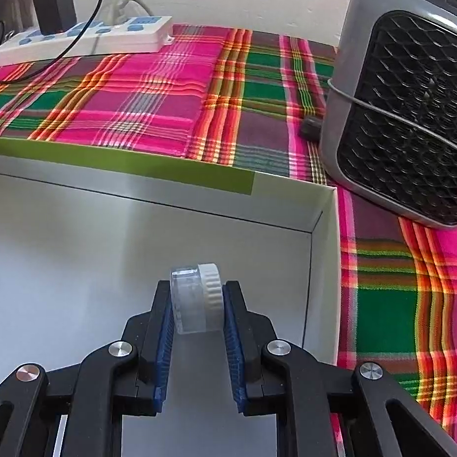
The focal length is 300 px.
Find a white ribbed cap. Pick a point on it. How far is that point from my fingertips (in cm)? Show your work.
Where the fingertips would meet: at (197, 297), depth: about 12.9 cm
White ribbed cap: at (197, 299), depth: about 10.4 cm
Forward = object depth - fingertip depth = 10.4 - 12.9 = -2.5 cm
Right of the fingertips: about 0.0 cm
Down from the fingertips: about -0.6 cm
Distance = sqrt(forward^2 + right^2 + down^2) = sqrt((-2.5)^2 + 0.0^2 + (-0.6)^2) = 2.6 cm
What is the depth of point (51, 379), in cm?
6.8
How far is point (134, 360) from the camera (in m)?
0.075
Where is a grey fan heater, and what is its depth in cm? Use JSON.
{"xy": [429, 100], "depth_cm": 10.1}
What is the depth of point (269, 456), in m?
0.087
